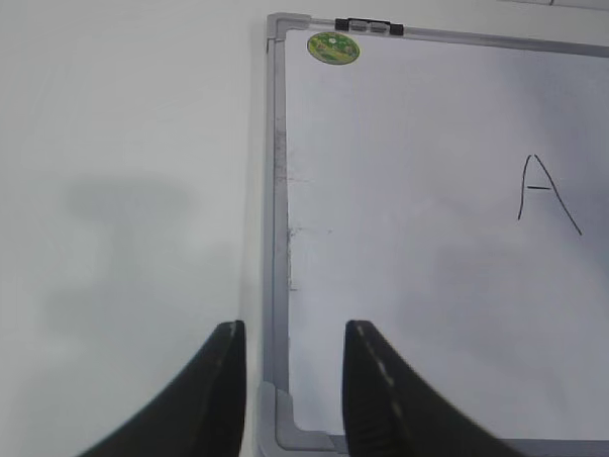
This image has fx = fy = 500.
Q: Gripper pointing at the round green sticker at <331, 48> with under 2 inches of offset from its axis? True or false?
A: False.
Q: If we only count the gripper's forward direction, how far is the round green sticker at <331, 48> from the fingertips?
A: 0.405 metres.
